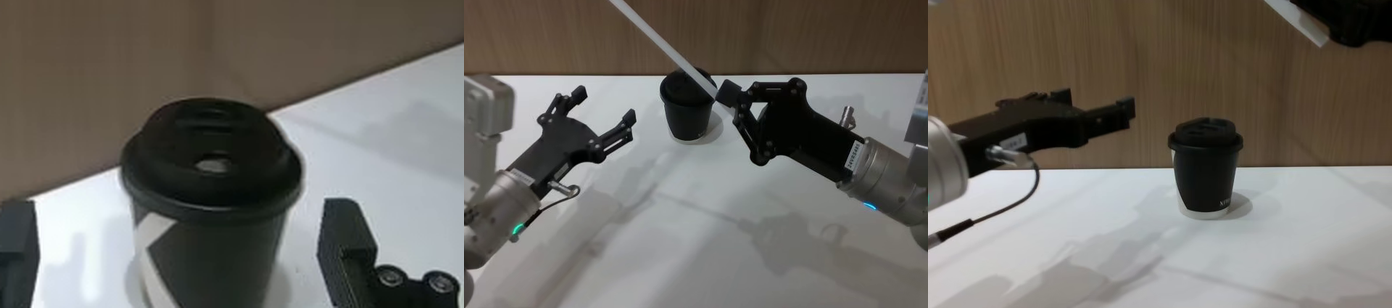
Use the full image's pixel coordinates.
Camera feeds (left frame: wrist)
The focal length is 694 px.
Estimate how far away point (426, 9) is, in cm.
70.8
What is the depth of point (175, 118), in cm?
34.2
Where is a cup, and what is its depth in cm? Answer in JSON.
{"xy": [209, 244], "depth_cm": 30.5}
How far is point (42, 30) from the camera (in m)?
0.432
